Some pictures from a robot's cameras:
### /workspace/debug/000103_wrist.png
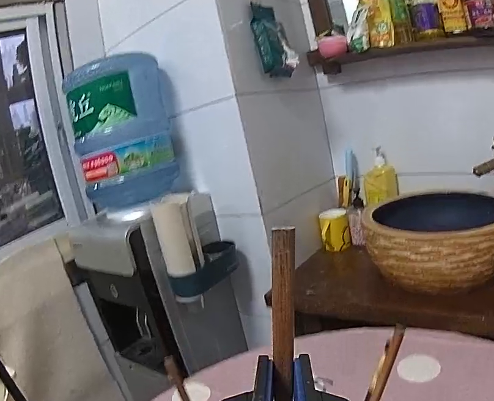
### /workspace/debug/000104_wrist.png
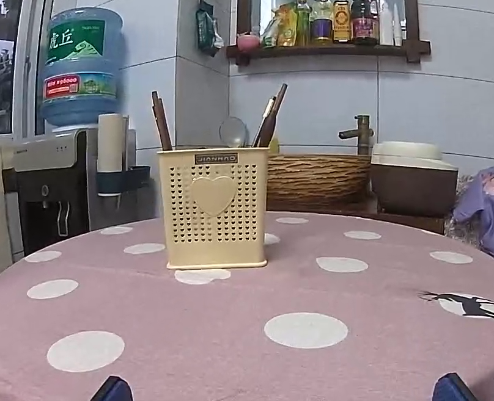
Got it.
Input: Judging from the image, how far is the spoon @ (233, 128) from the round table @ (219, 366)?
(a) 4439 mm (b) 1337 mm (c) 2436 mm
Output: (b)
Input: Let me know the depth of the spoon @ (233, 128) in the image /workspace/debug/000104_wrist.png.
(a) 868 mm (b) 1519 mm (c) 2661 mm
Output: (b)
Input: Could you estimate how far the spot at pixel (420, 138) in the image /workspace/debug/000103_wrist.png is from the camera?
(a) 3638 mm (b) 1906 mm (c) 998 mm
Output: (c)
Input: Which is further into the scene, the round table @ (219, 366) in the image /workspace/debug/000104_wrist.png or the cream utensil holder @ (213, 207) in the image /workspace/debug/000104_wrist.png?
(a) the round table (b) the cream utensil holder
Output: (b)
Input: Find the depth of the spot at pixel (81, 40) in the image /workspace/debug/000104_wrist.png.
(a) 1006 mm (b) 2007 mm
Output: (a)
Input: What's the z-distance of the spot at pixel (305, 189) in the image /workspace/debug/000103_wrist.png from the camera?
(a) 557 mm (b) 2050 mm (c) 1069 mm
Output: (c)
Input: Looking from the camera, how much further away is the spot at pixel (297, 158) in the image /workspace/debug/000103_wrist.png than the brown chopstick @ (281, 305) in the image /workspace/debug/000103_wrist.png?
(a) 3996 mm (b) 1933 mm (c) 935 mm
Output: (c)
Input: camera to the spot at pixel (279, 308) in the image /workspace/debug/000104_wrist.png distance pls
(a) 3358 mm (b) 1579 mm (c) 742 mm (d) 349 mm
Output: (d)
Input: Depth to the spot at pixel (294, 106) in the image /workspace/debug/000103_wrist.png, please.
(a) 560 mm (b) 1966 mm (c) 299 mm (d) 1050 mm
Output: (d)
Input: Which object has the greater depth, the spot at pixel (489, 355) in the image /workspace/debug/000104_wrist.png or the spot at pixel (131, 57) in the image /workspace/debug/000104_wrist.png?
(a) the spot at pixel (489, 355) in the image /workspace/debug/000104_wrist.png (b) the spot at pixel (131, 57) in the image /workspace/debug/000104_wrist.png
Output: (b)
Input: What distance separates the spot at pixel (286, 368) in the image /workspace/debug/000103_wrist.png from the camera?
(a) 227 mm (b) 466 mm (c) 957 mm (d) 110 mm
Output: (d)
